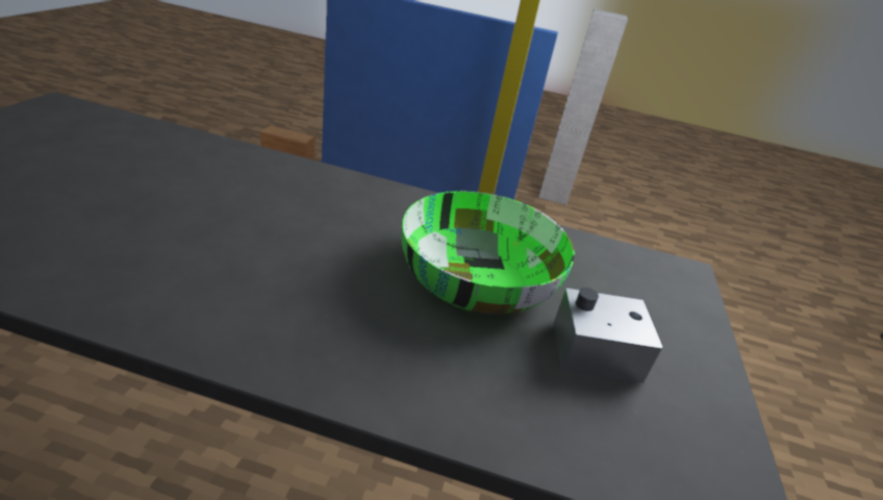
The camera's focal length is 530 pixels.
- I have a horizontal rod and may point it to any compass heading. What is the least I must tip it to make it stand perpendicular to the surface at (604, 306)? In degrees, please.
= 90
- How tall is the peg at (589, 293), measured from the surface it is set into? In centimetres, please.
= 1.8
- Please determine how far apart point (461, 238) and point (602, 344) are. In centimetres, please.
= 29.7
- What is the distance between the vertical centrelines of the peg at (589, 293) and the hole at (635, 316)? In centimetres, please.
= 6.5
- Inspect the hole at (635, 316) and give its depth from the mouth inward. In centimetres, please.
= 1.1
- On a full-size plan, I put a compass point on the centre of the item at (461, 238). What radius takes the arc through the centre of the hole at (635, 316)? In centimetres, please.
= 21.7
